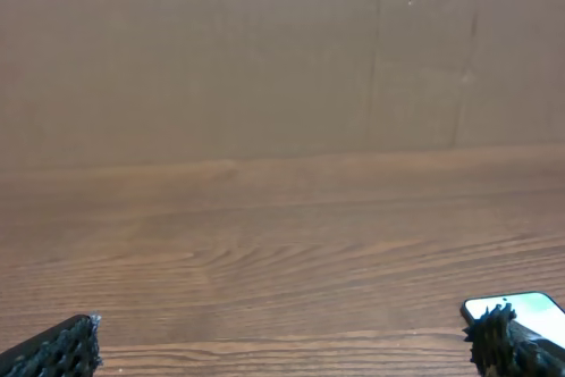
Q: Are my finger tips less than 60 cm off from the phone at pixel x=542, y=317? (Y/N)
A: Y
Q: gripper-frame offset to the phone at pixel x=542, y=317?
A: 21.3 cm right, 13.5 cm down, 15.2 cm forward
